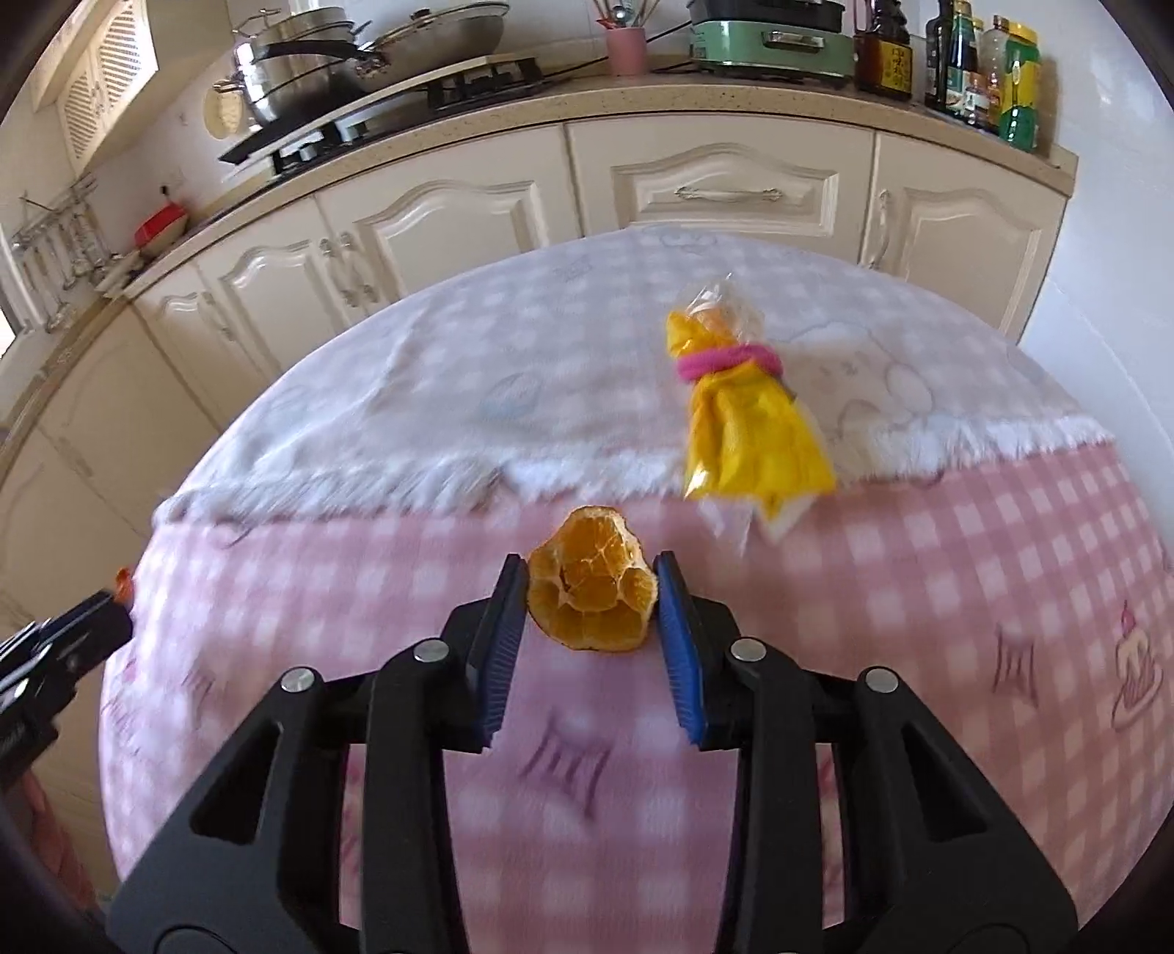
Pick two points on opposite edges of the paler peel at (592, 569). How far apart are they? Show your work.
True size ≈ 3.9 cm
Opposite edges: (592, 506), (592, 650)
Size in the image = 650 - 506 = 144 px
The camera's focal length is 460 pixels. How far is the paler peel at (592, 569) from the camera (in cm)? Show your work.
Distance from the camera = focal length * true size / size in the image = 460 * 3.9 / 144 = 12.5 cm
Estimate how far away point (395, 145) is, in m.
0.468
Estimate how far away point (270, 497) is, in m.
0.170
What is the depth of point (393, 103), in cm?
66.3
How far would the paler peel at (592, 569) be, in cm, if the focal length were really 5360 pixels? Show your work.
Distance from the camera = focal length * true size / size in the image = 5360 * 3.9 / 144 = 145.2 cm
